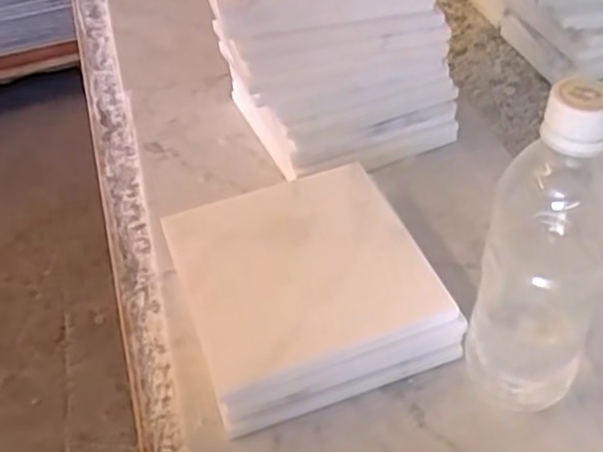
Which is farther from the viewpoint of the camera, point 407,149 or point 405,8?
point 407,149

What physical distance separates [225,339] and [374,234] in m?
0.12

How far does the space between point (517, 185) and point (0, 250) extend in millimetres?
1586

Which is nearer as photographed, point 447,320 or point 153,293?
point 447,320

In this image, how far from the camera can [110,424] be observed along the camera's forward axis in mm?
1356

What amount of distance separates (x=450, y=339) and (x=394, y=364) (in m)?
0.04

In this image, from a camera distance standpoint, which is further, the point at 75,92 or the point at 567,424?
the point at 75,92

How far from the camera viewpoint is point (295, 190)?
1.680ft

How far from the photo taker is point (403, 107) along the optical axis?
569 millimetres

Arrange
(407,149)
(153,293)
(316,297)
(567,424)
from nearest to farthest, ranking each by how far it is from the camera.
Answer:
(567,424) → (316,297) → (153,293) → (407,149)

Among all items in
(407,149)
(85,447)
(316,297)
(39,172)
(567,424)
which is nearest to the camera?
(567,424)

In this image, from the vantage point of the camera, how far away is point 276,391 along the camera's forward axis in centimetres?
41.3

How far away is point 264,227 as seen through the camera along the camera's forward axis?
0.49 metres

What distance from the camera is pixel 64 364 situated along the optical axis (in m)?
1.47

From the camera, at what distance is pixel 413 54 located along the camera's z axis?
51.8 centimetres

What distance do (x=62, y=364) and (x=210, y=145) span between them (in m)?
1.00

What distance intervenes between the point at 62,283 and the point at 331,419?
1.31 metres

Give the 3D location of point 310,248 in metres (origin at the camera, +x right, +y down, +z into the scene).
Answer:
(0.006, 0.015, 0.477)

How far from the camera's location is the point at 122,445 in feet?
4.34

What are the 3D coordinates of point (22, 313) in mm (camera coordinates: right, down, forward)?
(-592, 185, 1573)

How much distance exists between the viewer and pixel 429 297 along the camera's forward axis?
1.439 feet

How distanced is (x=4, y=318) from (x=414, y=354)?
1.35 metres

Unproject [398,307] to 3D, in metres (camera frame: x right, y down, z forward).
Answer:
(0.061, 0.051, 0.441)
